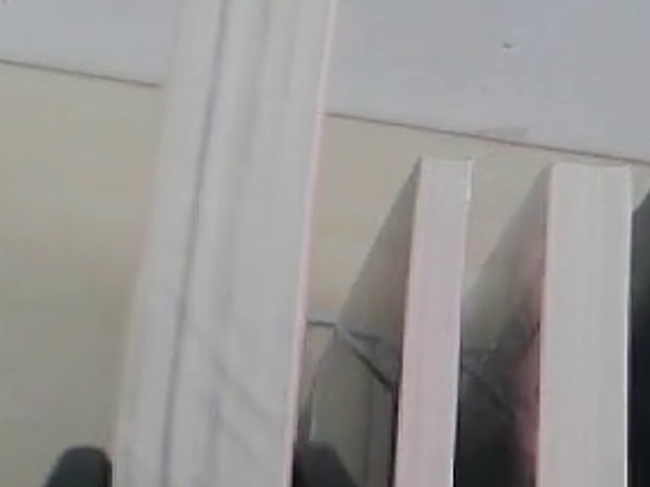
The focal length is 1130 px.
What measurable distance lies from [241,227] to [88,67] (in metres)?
0.412

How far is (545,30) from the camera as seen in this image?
16.89 inches

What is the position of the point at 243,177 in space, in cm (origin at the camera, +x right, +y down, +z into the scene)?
(-0.8, -0.6, 10.5)

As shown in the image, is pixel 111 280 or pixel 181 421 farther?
pixel 111 280

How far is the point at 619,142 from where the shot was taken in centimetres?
48.9

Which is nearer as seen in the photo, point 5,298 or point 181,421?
point 181,421

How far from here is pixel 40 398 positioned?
437mm

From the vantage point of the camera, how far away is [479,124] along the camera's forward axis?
49.2cm

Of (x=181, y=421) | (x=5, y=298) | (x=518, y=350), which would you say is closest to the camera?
(x=181, y=421)

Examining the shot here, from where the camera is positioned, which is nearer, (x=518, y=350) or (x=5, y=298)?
(x=518, y=350)

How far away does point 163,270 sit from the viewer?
10.2 cm

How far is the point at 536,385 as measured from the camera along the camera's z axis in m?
0.235

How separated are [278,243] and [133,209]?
379mm

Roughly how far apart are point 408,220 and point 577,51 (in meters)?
0.208

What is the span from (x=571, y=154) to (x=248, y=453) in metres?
0.416

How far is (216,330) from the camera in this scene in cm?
10.1

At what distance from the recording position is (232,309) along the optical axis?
0.332ft

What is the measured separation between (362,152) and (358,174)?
0.012 meters

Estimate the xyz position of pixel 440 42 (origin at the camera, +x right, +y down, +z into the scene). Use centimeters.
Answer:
(4.4, -7.8, 44.5)

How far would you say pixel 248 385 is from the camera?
0.327 ft

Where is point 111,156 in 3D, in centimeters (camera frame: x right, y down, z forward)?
(-9.3, -3.8, 48.4)

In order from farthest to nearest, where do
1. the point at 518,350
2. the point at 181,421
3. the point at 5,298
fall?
the point at 5,298
the point at 518,350
the point at 181,421
